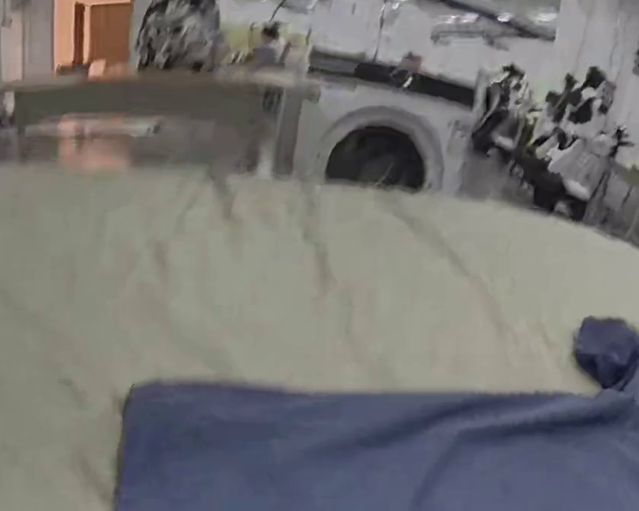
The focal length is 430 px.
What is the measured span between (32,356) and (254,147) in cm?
116.6

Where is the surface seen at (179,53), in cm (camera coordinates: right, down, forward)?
(-37.0, -59.7, 112.9)

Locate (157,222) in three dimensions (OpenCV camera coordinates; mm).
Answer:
(-214, -49, 552)

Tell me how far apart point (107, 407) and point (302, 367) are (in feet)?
0.52

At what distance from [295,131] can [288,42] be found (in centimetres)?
28.2

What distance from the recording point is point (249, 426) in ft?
0.89

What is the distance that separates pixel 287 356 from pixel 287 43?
116.2cm

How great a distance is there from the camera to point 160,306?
1.235 ft

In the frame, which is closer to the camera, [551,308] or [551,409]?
[551,409]

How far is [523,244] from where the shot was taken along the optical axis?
768 millimetres

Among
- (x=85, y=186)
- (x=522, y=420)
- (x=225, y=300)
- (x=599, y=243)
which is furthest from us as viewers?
(x=599, y=243)

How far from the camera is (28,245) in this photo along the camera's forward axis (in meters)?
0.44

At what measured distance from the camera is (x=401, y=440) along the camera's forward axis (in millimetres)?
288

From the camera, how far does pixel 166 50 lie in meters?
1.13

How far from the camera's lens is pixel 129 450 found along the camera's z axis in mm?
228

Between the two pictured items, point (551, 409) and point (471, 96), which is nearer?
point (551, 409)

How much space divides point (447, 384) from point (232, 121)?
115.5 cm

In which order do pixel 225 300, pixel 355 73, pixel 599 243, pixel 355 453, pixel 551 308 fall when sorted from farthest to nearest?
pixel 355 73, pixel 599 243, pixel 551 308, pixel 225 300, pixel 355 453

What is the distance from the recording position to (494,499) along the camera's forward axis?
10.09 inches

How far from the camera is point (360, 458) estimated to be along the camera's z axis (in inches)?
10.54

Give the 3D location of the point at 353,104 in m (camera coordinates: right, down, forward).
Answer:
(0.118, -0.479, 1.331)

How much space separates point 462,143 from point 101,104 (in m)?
1.14

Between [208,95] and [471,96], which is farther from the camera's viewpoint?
[471,96]
